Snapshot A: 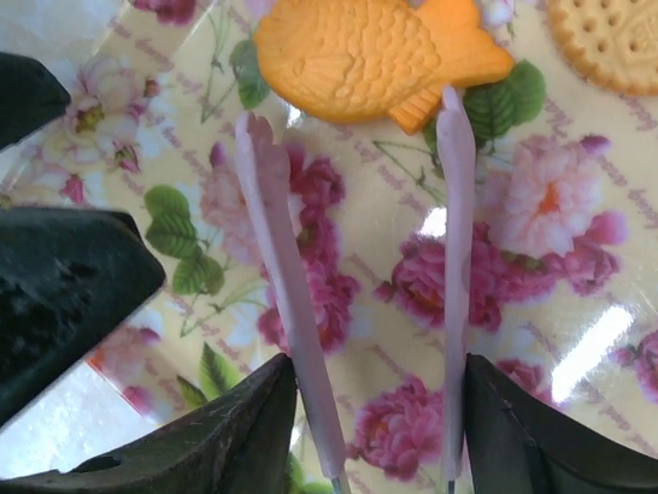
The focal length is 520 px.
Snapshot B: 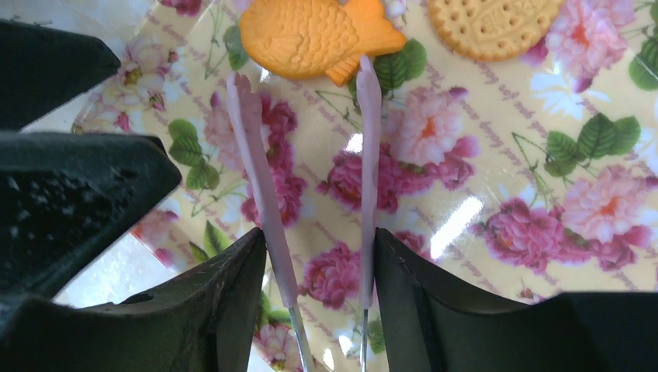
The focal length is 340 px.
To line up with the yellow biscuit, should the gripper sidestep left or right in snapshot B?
right
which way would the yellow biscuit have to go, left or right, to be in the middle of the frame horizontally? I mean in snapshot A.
left
